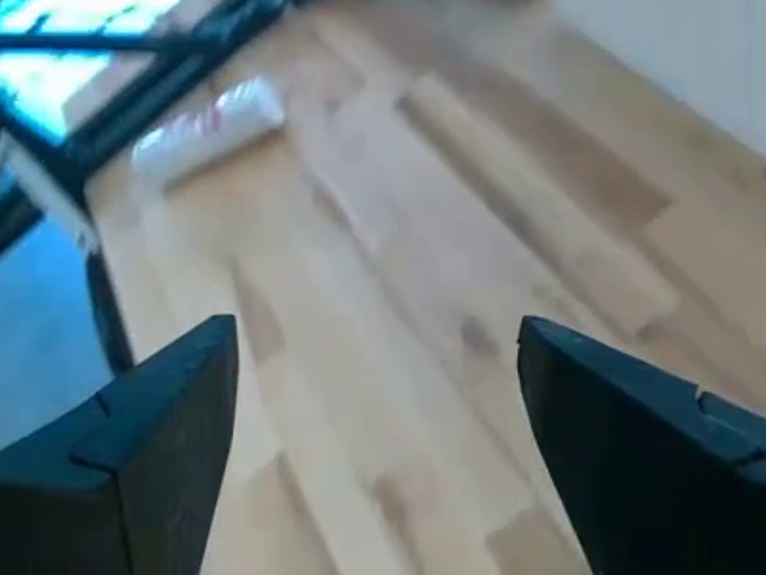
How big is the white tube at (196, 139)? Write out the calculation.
Real span ~ 16.7 cm
Edges: (133, 174), (277, 95)
Span in pixels = sqrt((277 - 133)**2 + (174 - 95)**2) = 164 px
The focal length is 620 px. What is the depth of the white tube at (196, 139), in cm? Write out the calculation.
Distance = focal length * real span / span in pixels = 620 * 16.7 / 164 = 63.1 cm
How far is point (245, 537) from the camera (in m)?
0.421
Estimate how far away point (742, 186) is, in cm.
37.3
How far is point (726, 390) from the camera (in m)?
0.329
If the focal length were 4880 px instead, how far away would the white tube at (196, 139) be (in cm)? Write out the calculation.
Distance = focal length * real span / span in pixels = 4880 * 16.7 / 164 = 496.9 cm
